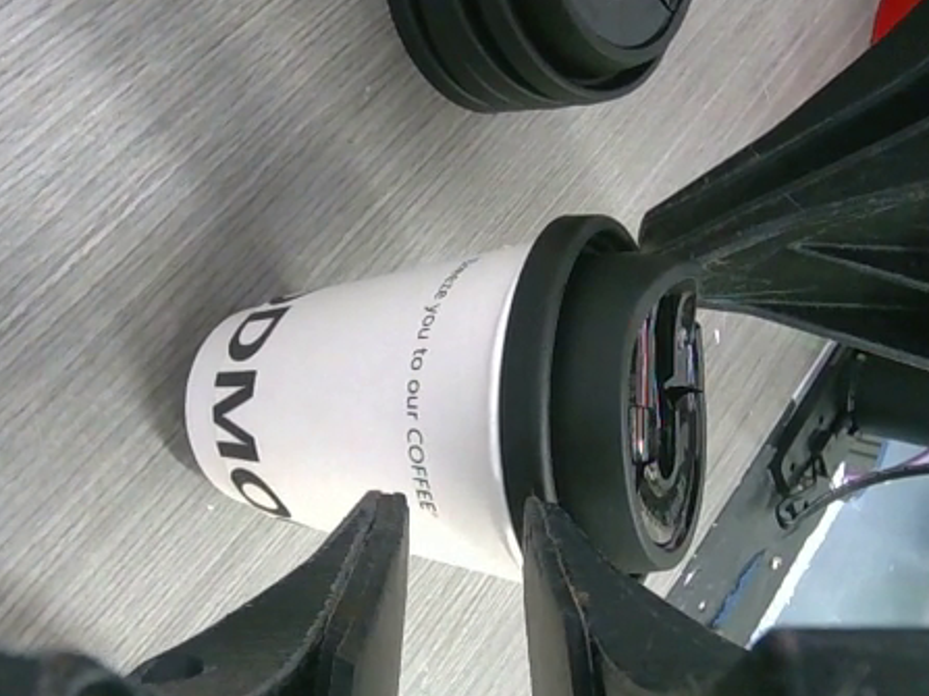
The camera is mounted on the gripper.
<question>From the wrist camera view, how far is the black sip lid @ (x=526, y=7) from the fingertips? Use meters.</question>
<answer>0.153 meters</answer>
